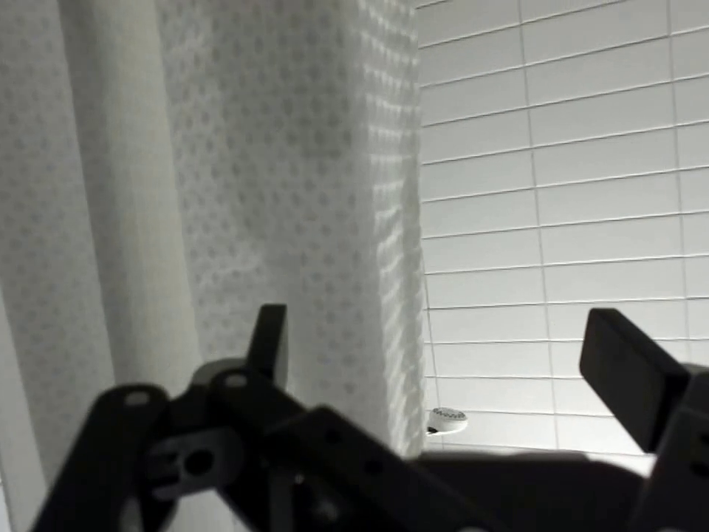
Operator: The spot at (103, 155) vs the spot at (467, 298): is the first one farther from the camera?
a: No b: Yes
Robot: a
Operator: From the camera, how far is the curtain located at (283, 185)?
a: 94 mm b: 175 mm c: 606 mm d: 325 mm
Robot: b
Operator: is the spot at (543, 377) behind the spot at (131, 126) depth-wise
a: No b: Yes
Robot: b
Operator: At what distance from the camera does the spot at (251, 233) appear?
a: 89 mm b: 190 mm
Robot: b
